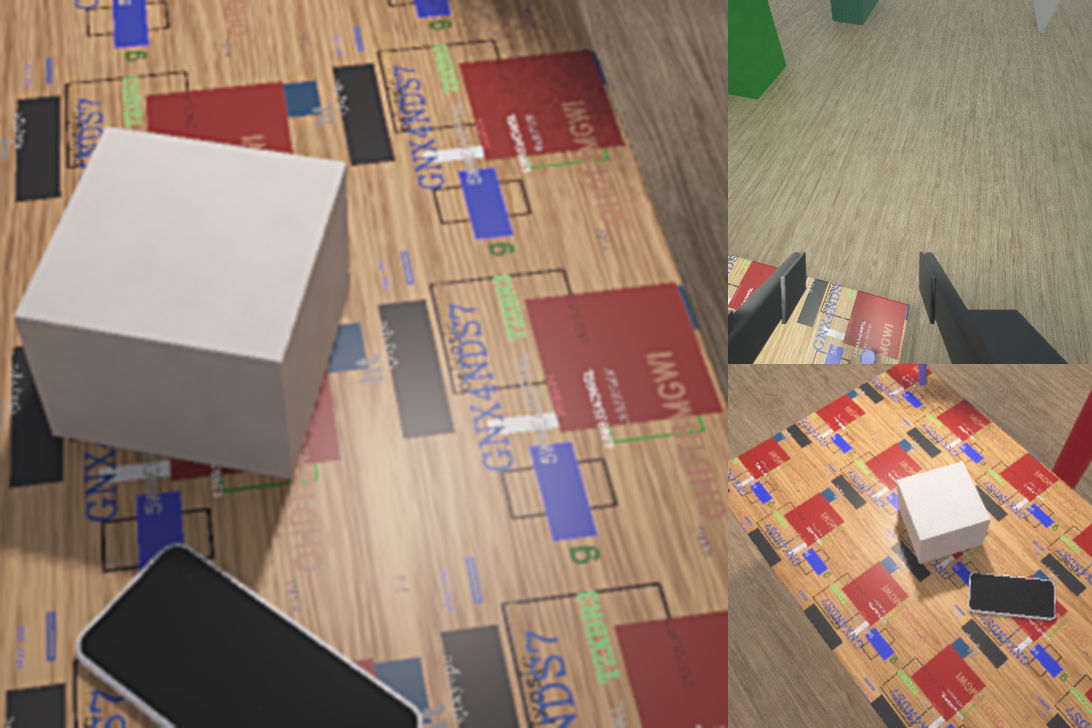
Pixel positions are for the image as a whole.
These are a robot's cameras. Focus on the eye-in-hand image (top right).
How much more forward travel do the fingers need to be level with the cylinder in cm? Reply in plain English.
That'd be 16.8 cm.
